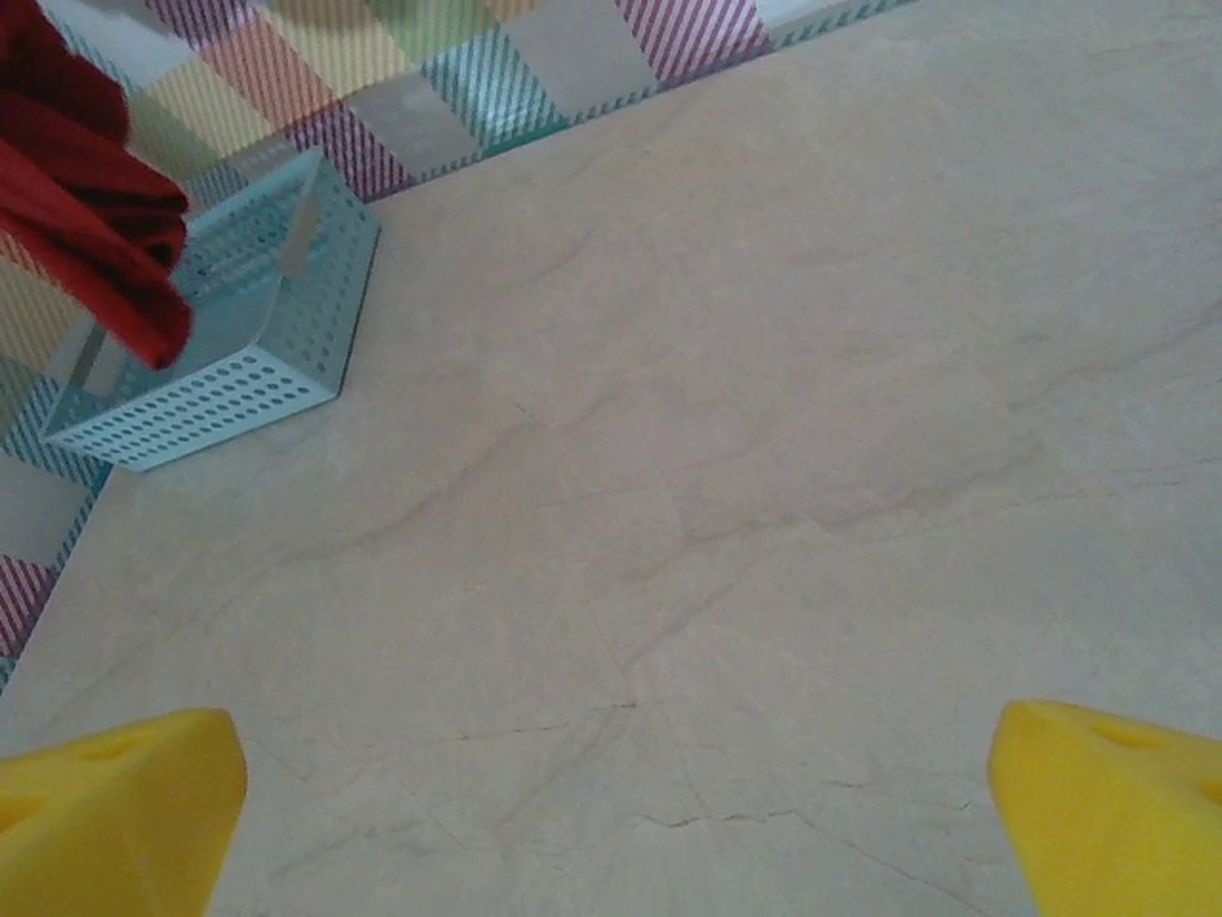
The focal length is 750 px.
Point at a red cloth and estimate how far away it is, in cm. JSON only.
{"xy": [104, 186], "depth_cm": 44.6}
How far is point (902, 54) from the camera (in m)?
0.432
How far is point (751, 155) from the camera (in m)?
0.459
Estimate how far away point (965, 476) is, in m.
0.307
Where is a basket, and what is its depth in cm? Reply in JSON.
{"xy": [308, 218], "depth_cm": 57.1}
